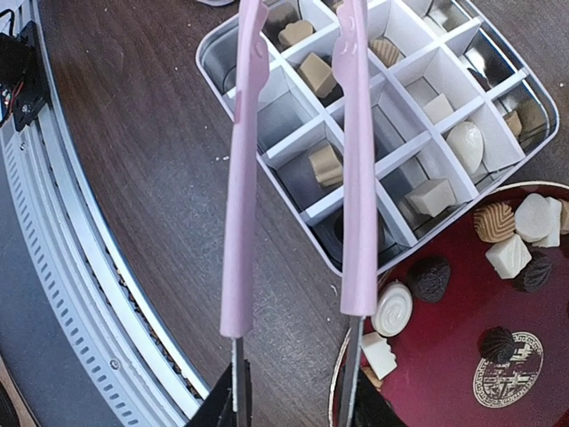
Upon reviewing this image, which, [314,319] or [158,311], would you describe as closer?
[314,319]

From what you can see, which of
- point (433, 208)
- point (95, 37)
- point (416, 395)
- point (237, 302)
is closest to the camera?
point (237, 302)

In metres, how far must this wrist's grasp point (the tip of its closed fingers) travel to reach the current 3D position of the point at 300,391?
0.144

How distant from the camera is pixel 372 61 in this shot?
0.521 ft

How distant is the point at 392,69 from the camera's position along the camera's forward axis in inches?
6.15

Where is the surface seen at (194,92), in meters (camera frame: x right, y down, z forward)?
(-0.079, -0.099, 0.231)

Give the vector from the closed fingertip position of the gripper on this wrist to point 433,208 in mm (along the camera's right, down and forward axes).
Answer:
(83, -56, 71)

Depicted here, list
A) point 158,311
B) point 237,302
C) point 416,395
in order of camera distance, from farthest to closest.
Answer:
1. point 158,311
2. point 416,395
3. point 237,302

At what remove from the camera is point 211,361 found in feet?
0.720

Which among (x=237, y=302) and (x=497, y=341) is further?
(x=497, y=341)

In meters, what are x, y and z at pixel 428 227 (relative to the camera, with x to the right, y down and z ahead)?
(0.087, 0.010, 0.173)

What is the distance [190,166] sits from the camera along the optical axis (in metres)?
0.228

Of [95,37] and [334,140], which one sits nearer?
[334,140]

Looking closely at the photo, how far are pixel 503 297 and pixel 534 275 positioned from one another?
0.099 ft

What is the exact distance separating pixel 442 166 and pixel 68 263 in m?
0.332

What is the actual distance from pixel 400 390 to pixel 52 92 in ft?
1.536

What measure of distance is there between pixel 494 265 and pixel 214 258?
0.209 meters

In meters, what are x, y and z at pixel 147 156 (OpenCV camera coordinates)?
(-0.121, -0.047, 0.236)

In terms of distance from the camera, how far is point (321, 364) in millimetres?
206

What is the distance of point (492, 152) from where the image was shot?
167mm

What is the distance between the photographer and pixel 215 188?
0.224 meters

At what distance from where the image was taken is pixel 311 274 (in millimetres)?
211

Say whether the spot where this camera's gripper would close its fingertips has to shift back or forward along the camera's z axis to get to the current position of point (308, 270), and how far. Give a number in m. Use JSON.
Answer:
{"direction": "forward", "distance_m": 0.119}

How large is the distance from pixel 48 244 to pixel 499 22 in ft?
1.635

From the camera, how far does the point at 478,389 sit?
18.0 centimetres

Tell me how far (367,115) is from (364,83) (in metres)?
0.013

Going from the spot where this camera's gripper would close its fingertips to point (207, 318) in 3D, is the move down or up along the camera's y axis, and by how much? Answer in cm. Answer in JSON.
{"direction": "down", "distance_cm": 3.0}
